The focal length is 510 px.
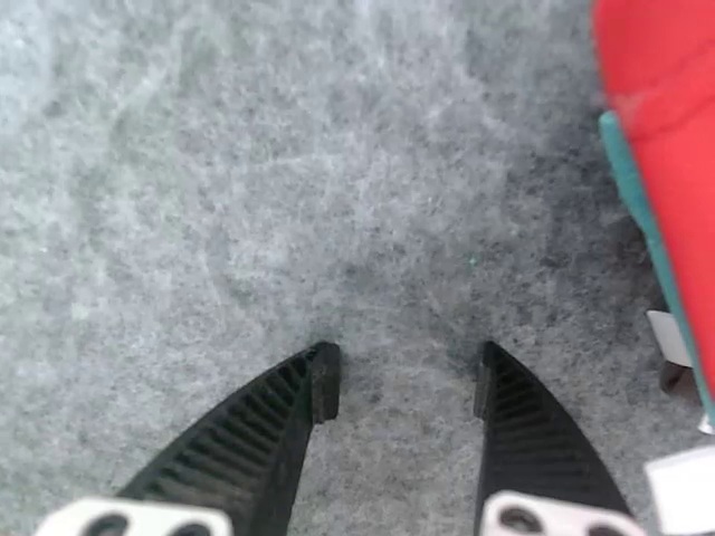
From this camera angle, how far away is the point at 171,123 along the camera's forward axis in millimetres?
140

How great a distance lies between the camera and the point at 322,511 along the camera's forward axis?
0.601ft

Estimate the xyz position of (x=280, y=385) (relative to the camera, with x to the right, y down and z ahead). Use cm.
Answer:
(-1.7, 2.9, 12.0)

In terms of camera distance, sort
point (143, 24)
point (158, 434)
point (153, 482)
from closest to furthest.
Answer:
point (153, 482), point (143, 24), point (158, 434)

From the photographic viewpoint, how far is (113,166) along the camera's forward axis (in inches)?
5.67

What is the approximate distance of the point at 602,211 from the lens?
5.81 inches

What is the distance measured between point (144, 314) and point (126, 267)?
16 mm

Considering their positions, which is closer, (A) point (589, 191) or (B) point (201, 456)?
(B) point (201, 456)

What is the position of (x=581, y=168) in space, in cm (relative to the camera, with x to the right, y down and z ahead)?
(6.5, -2.7, 14.4)

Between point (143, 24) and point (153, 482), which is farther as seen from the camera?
point (143, 24)

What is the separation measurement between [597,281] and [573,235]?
0.057 feet

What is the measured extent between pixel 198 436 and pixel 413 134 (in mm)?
94

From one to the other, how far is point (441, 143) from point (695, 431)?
132 mm

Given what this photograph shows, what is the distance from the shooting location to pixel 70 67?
0.444 feet

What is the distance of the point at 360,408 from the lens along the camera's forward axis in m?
0.169

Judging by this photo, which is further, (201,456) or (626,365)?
(626,365)

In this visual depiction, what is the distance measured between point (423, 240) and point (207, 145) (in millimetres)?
68

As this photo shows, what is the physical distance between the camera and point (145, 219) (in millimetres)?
149

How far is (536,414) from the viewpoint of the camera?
10.2cm

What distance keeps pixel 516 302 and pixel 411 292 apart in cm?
3.3

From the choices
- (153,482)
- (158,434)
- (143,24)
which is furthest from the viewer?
(158,434)

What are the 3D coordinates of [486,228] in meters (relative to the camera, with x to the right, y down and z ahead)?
(0.039, -0.011, 0.149)

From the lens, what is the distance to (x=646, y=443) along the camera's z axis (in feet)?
0.570
